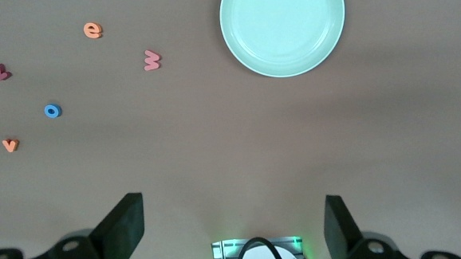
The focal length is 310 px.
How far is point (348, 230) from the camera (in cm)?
11.6
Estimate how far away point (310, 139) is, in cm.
58.6
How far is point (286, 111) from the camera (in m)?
0.566
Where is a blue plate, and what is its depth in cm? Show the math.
Position in the image: (282, 1)
Opposite edges: (220, 13), (344, 13)
Size in the image = 344 - 220 = 124 px
Real size ~ 19.6 cm
Distance from the camera = focal length * real size / size in the image = 310 * 19.6 / 124 = 49.0 cm
